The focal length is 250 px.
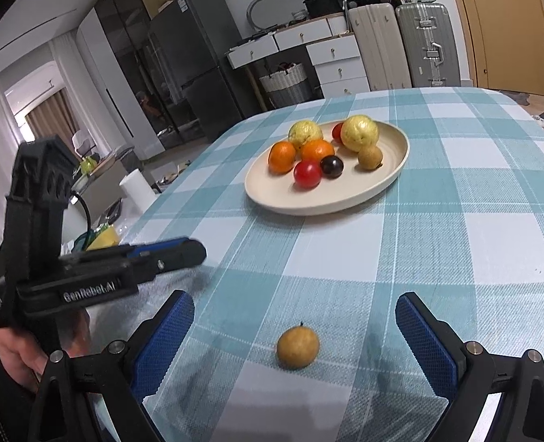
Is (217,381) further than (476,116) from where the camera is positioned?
No

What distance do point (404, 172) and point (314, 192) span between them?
0.102 metres

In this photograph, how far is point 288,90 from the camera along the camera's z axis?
175.9 centimetres

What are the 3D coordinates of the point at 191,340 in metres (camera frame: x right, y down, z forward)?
(-0.069, 0.099, 0.185)

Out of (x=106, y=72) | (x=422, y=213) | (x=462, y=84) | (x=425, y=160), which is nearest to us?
(x=422, y=213)

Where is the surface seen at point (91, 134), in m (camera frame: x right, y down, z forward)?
(-2.621, -1.247, 2.729)

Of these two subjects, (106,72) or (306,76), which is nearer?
(306,76)

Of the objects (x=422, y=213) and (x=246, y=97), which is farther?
(x=246, y=97)

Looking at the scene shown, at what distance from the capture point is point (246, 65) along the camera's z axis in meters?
1.820

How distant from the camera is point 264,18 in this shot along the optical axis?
1.702 m

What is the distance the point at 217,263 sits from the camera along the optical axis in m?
0.247

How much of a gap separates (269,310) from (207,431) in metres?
0.106

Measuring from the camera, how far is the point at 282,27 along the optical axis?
149.2cm

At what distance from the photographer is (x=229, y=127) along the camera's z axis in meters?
2.275

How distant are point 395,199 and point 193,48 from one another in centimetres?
228.2

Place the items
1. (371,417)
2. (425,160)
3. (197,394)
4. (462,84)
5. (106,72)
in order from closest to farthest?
(371,417) → (197,394) → (425,160) → (462,84) → (106,72)

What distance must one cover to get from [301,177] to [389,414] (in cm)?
23.3

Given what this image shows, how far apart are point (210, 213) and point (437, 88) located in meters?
0.527

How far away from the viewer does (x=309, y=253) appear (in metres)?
0.209

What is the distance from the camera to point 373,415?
0.098 m

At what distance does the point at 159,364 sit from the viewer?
0.245 ft

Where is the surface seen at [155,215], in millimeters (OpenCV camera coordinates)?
(-211, -11, 415)

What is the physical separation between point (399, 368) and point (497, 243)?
0.124 meters
